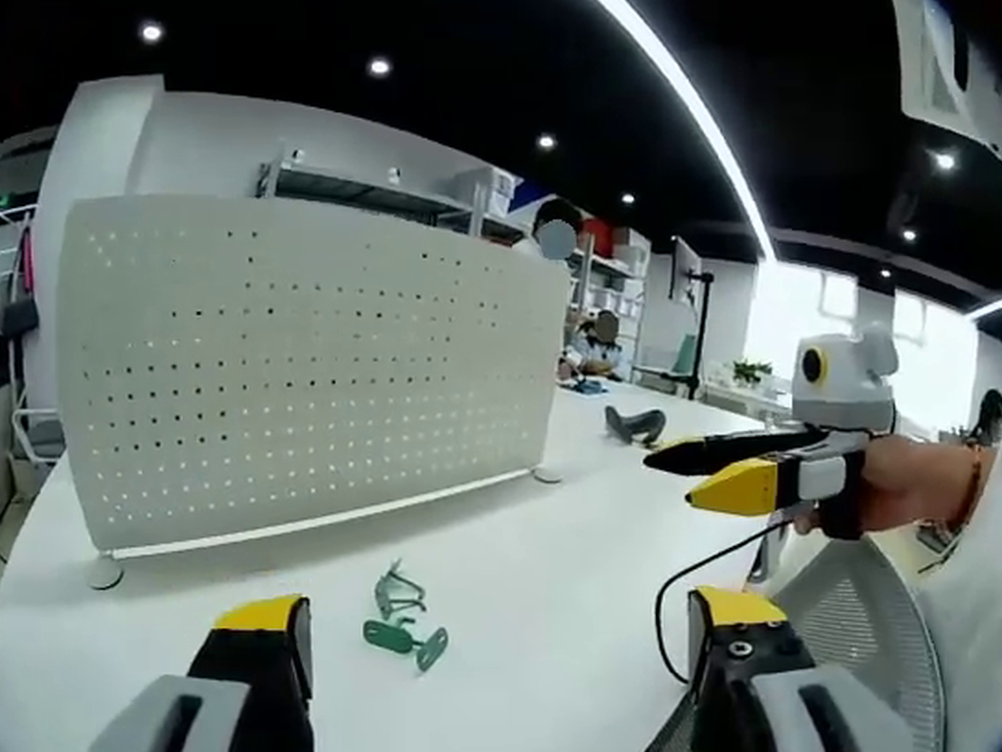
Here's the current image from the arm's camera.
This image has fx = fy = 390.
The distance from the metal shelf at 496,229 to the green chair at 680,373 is 193.9 centimetres.
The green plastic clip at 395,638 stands 2.0 centimetres high.
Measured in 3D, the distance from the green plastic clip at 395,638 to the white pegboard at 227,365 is 30.1 centimetres.
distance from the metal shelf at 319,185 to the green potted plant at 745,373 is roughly 411.4 centimetres
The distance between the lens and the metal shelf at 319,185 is 198.4 centimetres.
